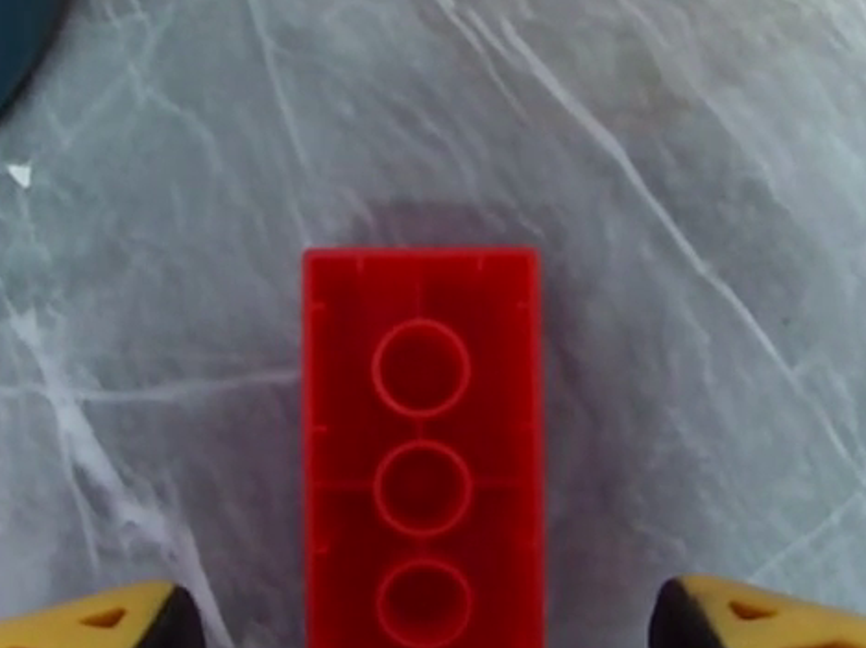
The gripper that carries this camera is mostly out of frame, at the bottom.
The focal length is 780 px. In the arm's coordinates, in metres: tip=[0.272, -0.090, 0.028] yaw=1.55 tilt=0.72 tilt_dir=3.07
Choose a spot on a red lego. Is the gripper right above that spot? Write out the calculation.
Red lego: at (421, 477)
Spot straight below the gripper: (448, 610)
Gap right in the image ≈ -0.003 m
Gap up in the image ≈ 0.018 m
Image right, in the arm's axes = (cos(yaw), sin(yaw)) = (cos(1.55), sin(1.55)) = (0.021, 1.000)
Image up, in the arm's axes = (-sin(yaw), cos(yaw)) = (-1.000, 0.021)
Move = gap right · image right + gap up · image up = -0.003 · (0.021, 1.000) + 0.018 · (-1.000, 0.021) = (-0.018, -0.003) m
Target = tip + move = (0.272, -0.090) + (-0.018, -0.003) = (0.254, -0.093) m
Distance to move = √((-0.018)² + (-0.003)²) = 0.018 m
Lined up (within 0.02 m)? 0.018 < 0.02, so yes
